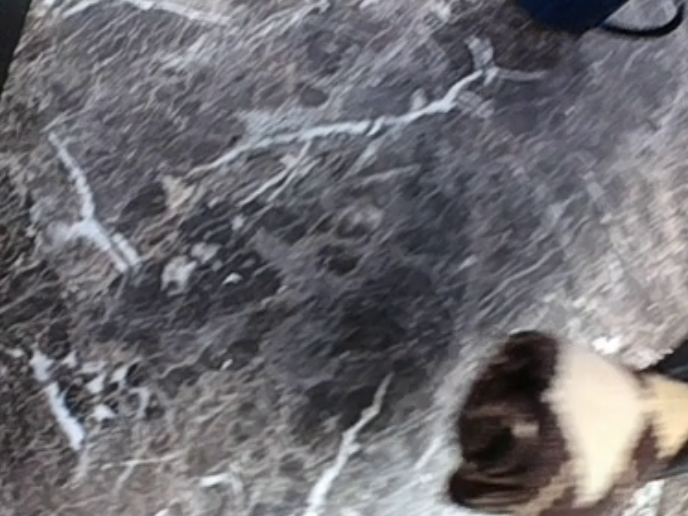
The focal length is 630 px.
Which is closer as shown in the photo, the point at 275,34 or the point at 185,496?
the point at 185,496

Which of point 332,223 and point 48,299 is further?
point 332,223

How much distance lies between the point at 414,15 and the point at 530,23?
3.54 inches

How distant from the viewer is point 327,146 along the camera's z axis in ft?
0.969

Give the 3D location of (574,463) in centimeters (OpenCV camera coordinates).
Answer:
(4.9, 4.5, 12.5)

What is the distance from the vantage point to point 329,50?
12.40 inches

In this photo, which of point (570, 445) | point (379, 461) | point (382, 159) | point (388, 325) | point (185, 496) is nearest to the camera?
point (570, 445)

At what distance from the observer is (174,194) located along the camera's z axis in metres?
0.261

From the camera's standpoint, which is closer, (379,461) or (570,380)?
(570,380)

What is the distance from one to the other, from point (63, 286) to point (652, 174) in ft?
1.146

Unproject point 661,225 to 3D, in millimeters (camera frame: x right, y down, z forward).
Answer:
(200, -20, 365)

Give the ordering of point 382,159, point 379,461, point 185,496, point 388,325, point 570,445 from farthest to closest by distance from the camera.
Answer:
point 382,159 > point 388,325 > point 379,461 > point 185,496 > point 570,445

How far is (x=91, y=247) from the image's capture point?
24.1 centimetres

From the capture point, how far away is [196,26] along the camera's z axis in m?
0.291

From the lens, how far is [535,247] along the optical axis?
1.051ft

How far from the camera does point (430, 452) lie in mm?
263

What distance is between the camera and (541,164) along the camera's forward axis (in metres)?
0.342

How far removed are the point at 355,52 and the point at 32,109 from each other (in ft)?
0.540

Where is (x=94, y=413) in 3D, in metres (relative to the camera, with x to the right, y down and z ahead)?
(-0.094, 0.058, 0.222)

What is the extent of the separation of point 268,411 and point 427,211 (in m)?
0.123

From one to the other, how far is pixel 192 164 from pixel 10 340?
0.350ft

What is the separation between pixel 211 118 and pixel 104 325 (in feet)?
0.342

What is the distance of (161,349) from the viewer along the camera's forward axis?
0.785ft
